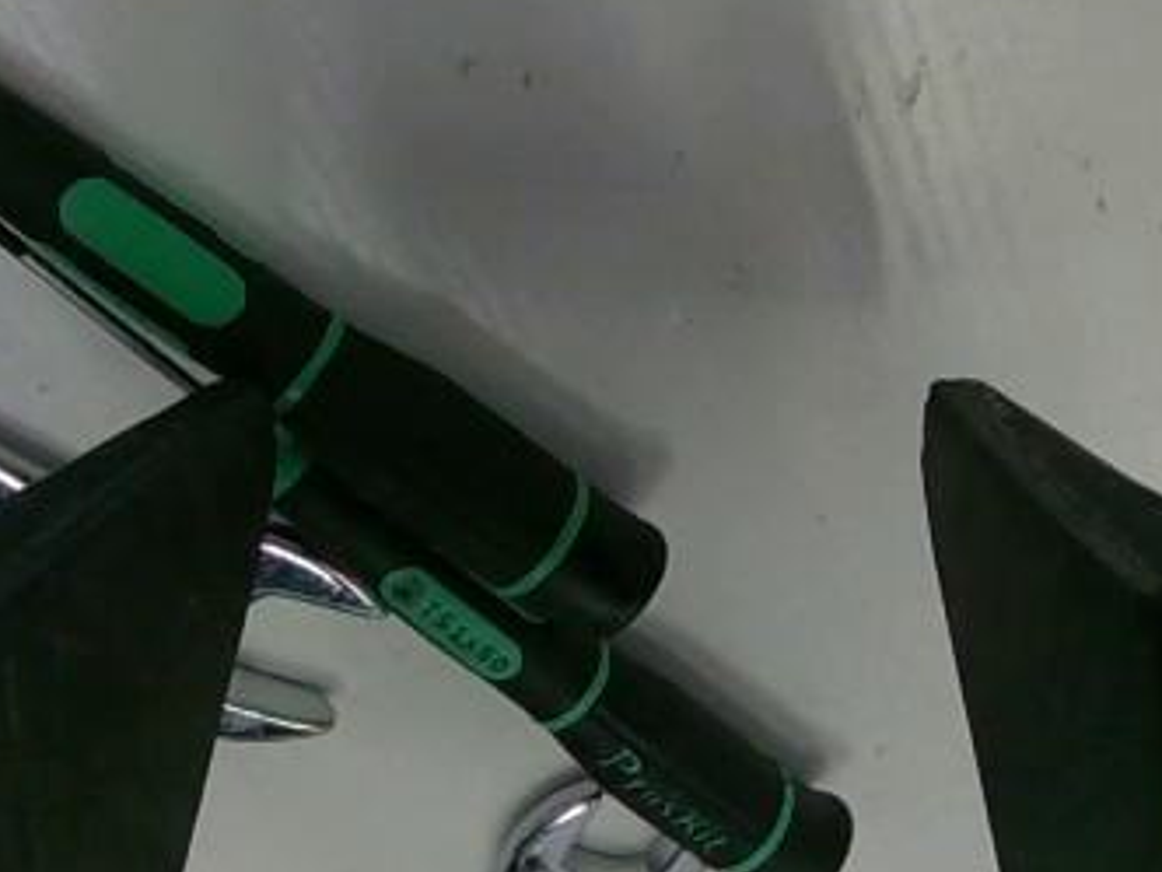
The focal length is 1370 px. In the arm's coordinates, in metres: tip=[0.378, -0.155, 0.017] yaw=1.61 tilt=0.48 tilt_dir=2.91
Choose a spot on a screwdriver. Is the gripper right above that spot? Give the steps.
Screwdriver: at (400, 428)
Going straight down, the gripper lands at: (580, 344)
Error right in the image ≈ -0.020 m
Error up in the image ≈ -0.003 m
Image right, in the arm's axes = (cos(yaw), sin(yaw)) = (cos(1.61), sin(1.61)) = (-0.039, 0.999)
Image up, in the arm's axes = (-sin(yaw), cos(yaw)) = (-0.999, -0.039)
Move = error right * image right + error up * image up = -0.020 * (-0.039, 0.999) + (-0.003) * (-0.999, -0.039) = (0.004, -0.020) m
New position = tip + move = (0.378, -0.155) + (0.004, -0.020) = (0.382, -0.175) m
Length of the move = sqrt(0.004^2 + (-0.020)^2) = 0.02040 m
Lined up (within 0.02 m)? 0.02040 >= 0.02, so no
